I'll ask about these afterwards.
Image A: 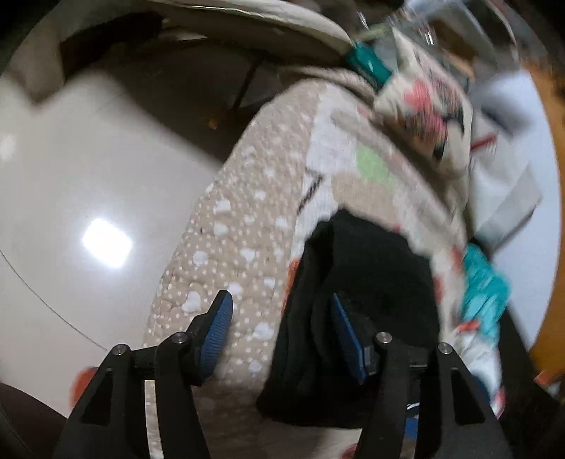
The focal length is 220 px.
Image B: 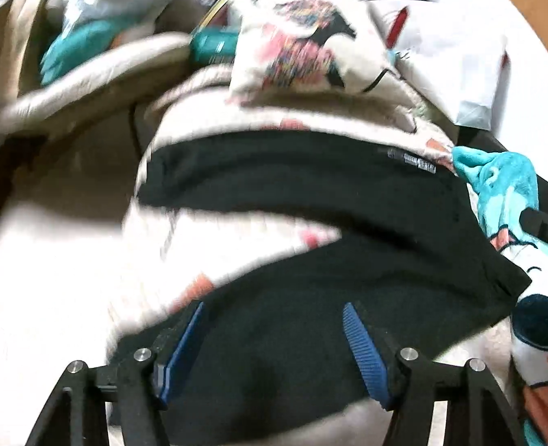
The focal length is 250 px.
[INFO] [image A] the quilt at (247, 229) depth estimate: 7.1 inches.
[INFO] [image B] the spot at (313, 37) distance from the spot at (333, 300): 17.2 inches.
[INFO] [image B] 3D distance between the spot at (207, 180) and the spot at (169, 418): 9.7 inches.
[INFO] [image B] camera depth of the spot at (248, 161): 12.0 inches.
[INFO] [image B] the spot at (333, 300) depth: 8.5 inches.
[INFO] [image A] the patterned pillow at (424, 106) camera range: 12.4 inches.
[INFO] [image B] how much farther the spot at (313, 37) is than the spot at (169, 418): 8.9 inches.
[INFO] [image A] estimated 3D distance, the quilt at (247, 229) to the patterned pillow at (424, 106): 17.2 inches.
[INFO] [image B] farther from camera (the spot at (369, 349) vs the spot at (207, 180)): The spot at (207, 180).
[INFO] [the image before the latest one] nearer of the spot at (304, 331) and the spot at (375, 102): The spot at (304, 331).
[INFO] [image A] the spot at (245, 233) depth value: 7.1 inches.
